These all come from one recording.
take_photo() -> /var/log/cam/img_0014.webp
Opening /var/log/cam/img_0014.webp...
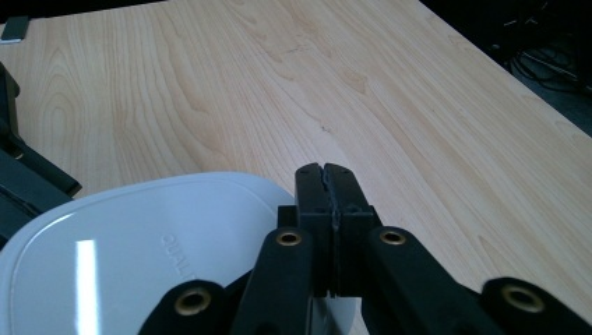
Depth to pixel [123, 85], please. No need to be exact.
0.31 m.
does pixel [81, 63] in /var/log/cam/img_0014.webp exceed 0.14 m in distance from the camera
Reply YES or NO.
YES.
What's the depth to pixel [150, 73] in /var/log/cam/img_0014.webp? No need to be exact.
0.32 m.
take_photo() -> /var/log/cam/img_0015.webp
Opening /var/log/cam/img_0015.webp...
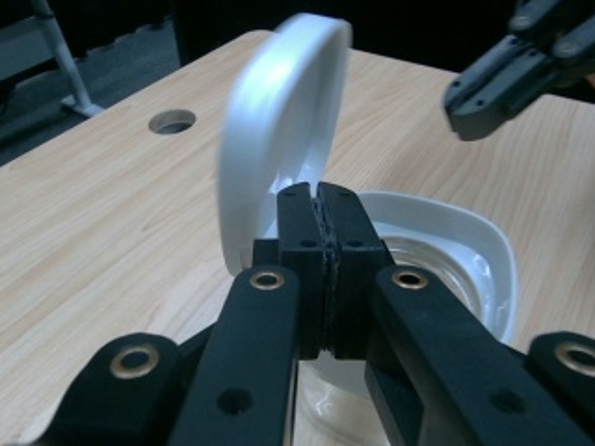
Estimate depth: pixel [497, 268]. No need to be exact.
0.16 m.
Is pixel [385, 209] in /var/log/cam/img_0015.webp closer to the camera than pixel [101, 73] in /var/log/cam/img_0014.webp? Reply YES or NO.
YES.
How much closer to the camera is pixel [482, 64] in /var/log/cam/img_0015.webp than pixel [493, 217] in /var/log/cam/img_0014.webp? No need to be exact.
0.06 m.
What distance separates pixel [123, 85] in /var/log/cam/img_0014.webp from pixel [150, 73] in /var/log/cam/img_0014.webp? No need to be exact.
0.03 m.
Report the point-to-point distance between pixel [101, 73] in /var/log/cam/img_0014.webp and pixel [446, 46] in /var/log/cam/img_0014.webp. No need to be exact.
0.40 m.
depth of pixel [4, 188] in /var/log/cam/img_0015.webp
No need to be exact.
0.35 m.
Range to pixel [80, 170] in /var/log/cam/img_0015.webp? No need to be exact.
0.37 m.
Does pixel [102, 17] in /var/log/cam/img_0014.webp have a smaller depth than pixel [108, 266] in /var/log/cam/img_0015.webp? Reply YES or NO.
NO.
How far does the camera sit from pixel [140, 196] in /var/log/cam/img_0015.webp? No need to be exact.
0.34 m.
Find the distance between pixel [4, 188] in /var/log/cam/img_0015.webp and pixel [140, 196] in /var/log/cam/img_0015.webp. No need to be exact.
0.13 m.
